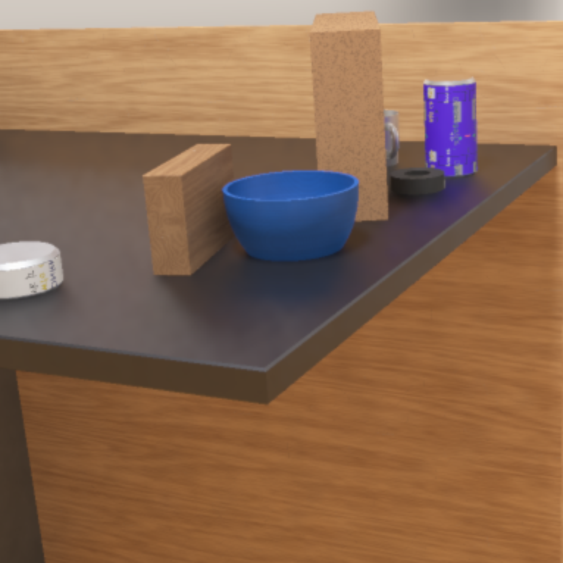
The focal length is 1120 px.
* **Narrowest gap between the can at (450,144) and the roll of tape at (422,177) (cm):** 2.1
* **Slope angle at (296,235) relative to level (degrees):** 73
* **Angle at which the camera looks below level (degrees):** 17
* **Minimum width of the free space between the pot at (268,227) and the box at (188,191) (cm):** 0.9
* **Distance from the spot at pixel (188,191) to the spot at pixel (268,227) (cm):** 8.2
